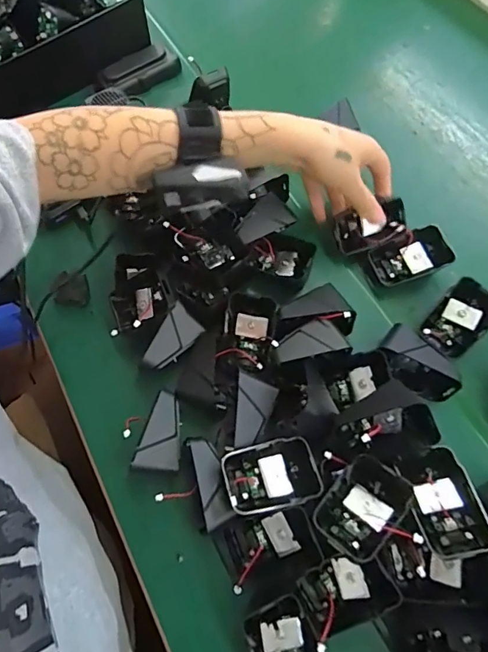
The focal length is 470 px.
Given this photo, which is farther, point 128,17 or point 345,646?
point 128,17

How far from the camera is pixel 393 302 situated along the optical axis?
0.492 meters

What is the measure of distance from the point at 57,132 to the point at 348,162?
242 millimetres

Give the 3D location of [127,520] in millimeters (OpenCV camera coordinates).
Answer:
(-101, 158, 412)

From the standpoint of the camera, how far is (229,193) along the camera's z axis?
0.339 meters

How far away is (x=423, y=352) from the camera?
41.9cm

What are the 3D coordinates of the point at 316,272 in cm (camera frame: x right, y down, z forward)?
(7.2, -5.9, 49.7)

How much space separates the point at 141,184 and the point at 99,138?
0.179ft

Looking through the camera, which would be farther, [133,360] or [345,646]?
[133,360]

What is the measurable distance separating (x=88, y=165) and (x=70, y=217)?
6.84 inches

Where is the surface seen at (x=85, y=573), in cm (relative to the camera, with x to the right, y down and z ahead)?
(-12.8, 19.2, 39.2)

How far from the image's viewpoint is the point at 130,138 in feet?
1.054

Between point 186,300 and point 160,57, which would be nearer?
point 186,300

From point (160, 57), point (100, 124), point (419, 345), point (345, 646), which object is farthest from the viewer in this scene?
point (160, 57)

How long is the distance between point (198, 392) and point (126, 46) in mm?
419

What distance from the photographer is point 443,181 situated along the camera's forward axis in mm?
540

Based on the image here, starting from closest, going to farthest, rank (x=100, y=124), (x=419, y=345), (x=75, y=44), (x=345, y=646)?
(x=100, y=124) < (x=345, y=646) < (x=419, y=345) < (x=75, y=44)

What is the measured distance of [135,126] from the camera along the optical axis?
1.055ft

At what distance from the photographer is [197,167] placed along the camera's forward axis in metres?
0.333

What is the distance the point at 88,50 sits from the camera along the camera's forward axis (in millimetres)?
485

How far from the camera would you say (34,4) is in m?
0.451

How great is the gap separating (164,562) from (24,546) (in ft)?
0.526

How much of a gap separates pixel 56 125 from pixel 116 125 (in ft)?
0.141
